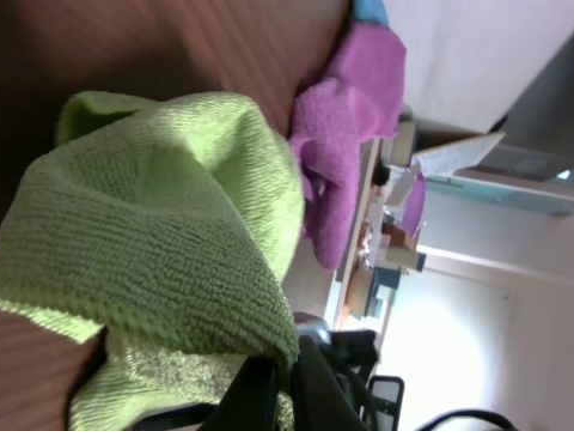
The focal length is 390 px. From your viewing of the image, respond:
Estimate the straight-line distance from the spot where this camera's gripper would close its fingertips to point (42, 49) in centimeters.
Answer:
11.9

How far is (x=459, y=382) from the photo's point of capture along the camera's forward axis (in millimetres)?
3035

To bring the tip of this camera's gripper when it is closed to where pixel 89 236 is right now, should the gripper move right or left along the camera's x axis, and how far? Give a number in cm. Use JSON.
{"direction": "left", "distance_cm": 4.2}

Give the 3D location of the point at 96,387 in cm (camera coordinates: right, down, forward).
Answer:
(-9.0, 8.1, 18.1)

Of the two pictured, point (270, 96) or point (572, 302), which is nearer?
point (270, 96)

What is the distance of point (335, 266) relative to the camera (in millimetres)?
447

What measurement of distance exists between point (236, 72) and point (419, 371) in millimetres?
3324

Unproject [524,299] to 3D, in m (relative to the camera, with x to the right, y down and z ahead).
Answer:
(1.760, 0.626, 2.884)

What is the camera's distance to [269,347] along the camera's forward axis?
81 millimetres

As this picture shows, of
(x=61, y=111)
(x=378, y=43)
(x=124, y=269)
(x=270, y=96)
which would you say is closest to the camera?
(x=124, y=269)

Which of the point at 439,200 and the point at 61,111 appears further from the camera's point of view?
the point at 439,200

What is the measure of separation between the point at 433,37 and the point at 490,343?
2796mm

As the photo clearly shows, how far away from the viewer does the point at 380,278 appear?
1682 mm

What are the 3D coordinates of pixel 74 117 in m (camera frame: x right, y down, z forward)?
(-0.075, -0.035, 0.136)

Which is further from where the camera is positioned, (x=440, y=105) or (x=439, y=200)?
(x=439, y=200)

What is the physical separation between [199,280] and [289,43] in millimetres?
303

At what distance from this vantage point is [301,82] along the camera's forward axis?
39.3 cm

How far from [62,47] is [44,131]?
0.095 feet

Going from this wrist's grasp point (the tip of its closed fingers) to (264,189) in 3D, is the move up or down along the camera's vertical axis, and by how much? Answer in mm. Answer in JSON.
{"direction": "up", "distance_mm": 47}

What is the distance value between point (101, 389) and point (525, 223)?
10.557 ft

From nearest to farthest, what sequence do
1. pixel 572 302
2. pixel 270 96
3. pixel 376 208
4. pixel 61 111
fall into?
1. pixel 61 111
2. pixel 270 96
3. pixel 376 208
4. pixel 572 302

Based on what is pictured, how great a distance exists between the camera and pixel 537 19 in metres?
0.727

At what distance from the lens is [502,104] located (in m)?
1.146

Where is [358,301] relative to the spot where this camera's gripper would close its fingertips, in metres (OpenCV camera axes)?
(0.251, 0.266, 1.271)

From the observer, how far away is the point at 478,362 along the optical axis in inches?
117.75

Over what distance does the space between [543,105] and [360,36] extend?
934 mm

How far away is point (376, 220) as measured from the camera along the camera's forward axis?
1.362 meters
